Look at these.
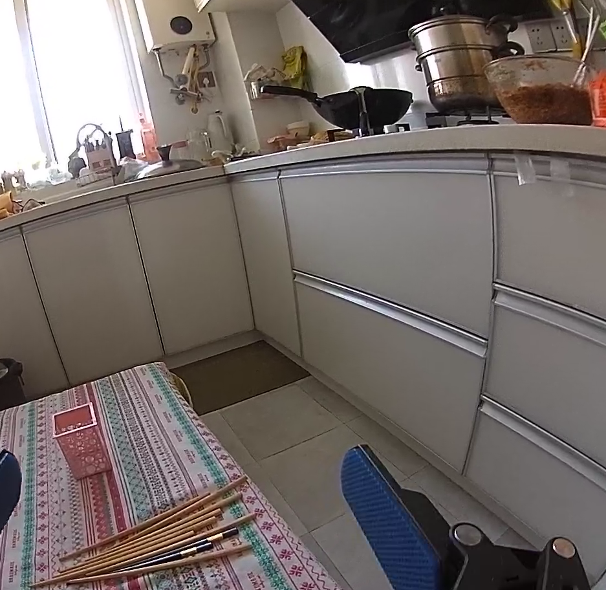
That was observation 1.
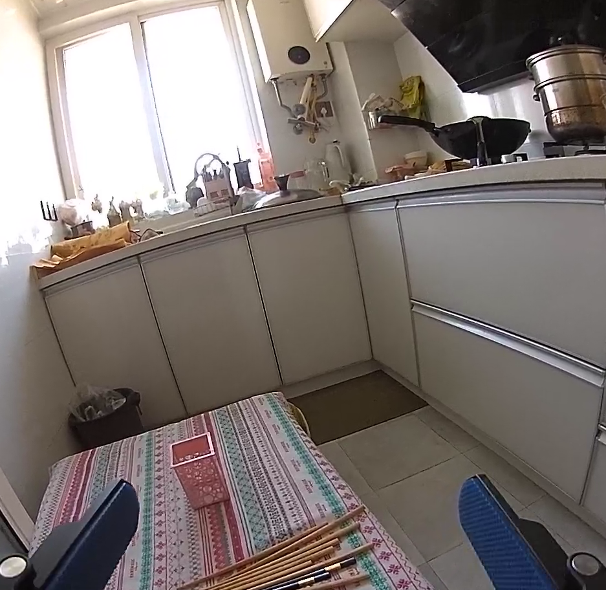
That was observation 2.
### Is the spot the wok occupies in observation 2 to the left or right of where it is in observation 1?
right

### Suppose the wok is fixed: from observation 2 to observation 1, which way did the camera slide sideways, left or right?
right

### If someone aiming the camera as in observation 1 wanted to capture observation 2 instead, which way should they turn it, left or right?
left

